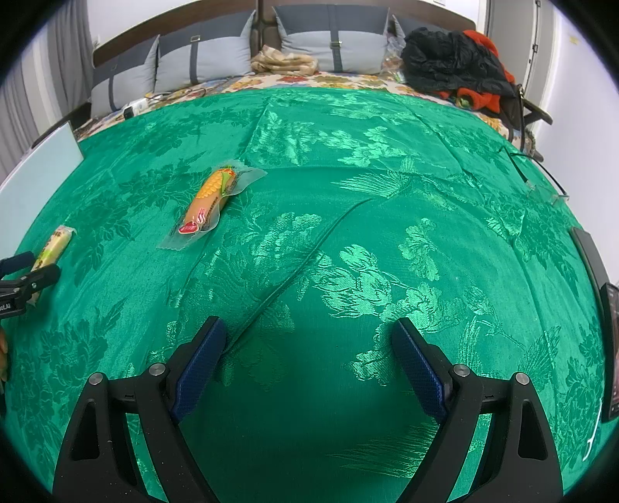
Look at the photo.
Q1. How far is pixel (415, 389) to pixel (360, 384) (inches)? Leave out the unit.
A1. 1.2

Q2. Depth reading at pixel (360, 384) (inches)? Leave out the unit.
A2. 4.0

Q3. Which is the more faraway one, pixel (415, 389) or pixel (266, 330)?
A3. pixel (266, 330)

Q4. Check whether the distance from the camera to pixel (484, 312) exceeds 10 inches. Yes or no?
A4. no

